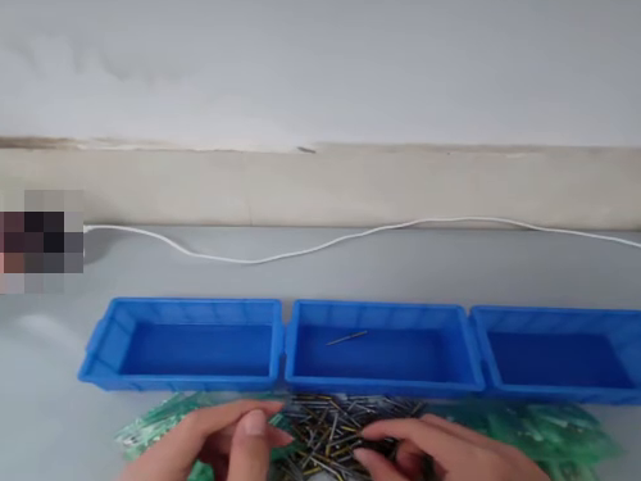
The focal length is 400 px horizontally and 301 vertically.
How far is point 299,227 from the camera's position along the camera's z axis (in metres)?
0.488

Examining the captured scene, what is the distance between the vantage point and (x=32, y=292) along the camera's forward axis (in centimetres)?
38.2

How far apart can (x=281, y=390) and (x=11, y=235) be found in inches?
12.95

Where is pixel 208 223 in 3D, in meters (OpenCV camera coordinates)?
(-0.134, -0.025, 0.481)

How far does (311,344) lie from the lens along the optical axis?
349 millimetres

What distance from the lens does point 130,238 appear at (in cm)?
43.0

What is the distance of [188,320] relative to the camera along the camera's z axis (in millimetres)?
353

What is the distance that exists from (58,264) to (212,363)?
0.710 feet

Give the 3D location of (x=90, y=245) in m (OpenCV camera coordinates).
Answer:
(-0.246, 0.007, 0.421)

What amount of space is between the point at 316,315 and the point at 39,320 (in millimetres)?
277

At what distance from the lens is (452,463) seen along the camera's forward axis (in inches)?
8.00

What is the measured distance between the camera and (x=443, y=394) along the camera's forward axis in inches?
12.49

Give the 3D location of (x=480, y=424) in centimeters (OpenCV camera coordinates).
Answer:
(11.9, 18.0, 27.9)

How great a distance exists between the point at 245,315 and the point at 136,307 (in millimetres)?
96

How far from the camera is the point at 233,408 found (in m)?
0.197

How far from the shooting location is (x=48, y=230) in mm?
407
